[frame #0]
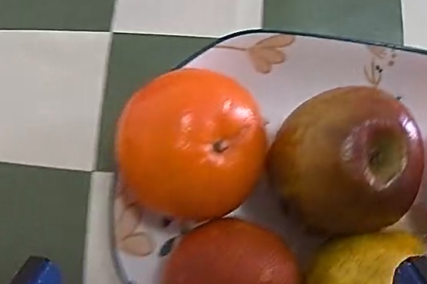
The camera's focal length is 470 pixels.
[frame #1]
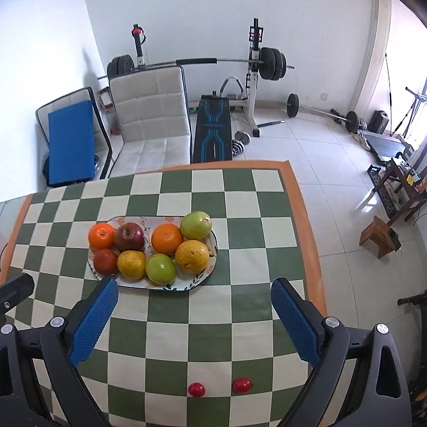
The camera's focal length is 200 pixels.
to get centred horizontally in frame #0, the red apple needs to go left.
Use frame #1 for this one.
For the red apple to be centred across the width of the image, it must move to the right.
